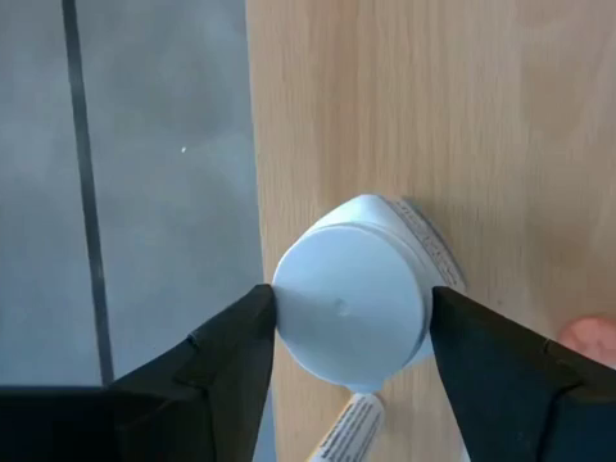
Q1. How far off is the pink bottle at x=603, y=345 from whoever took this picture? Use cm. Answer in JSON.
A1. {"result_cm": 14.0}

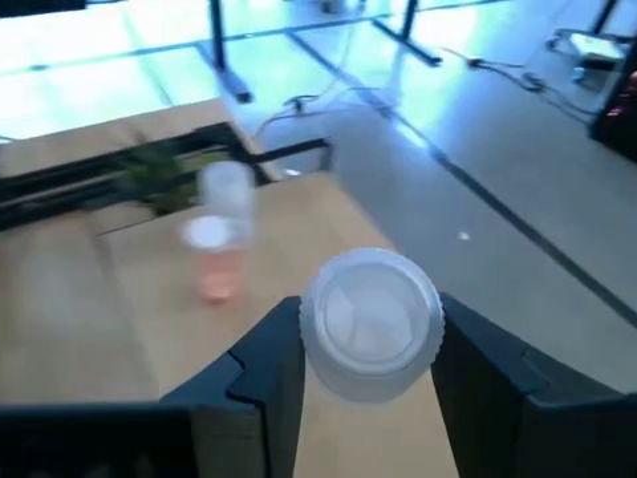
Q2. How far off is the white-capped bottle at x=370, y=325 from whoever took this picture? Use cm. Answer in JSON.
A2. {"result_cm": 9.0}

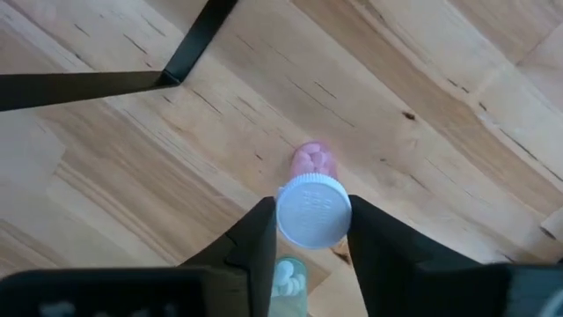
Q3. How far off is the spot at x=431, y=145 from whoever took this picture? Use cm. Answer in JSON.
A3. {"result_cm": 14.9}

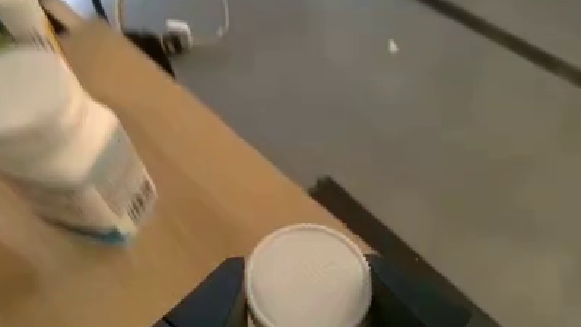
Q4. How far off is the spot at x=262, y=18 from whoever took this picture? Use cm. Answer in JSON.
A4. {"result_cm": 179.6}

